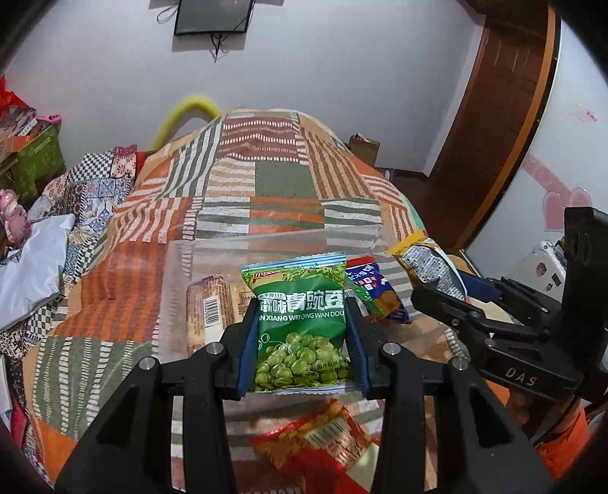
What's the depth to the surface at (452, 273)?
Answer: 5.7 in.
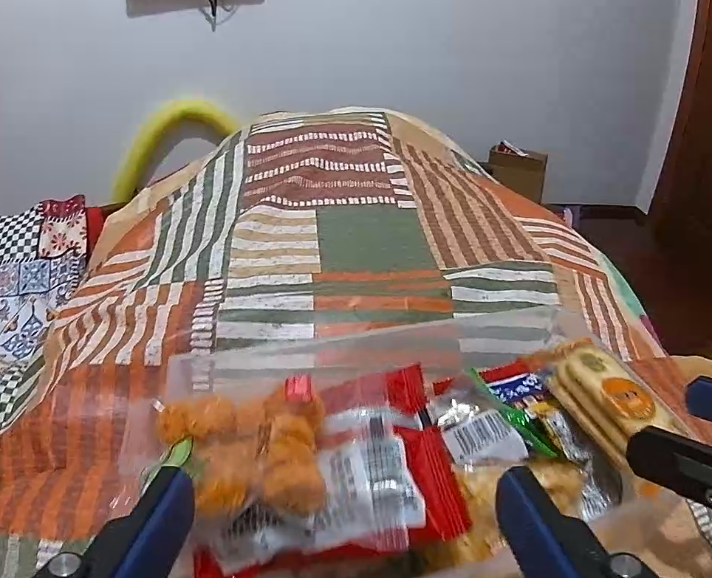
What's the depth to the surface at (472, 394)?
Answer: 9.2 in.
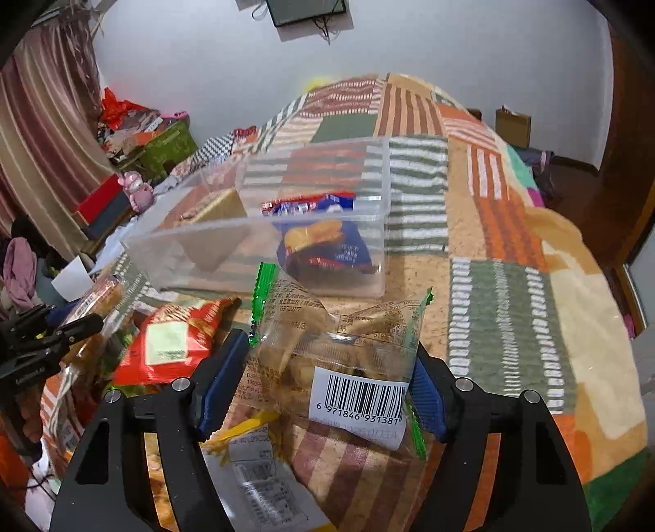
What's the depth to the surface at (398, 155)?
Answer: 12.6 in.
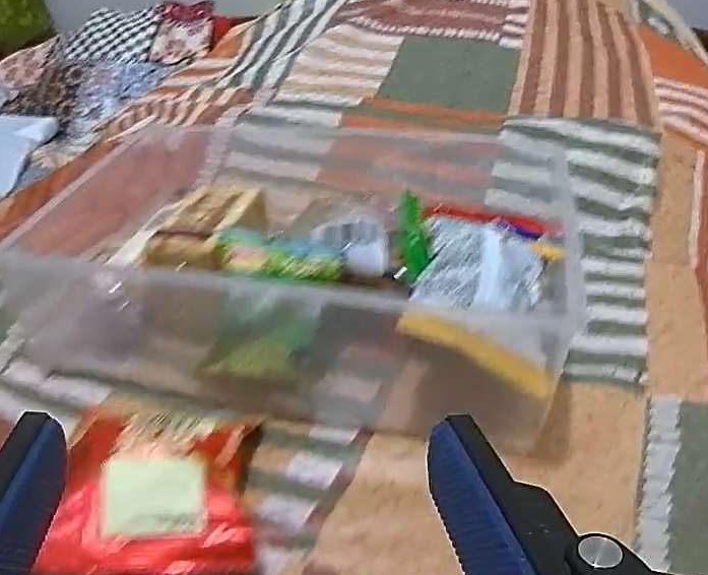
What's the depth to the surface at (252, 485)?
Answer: 9.6 in.
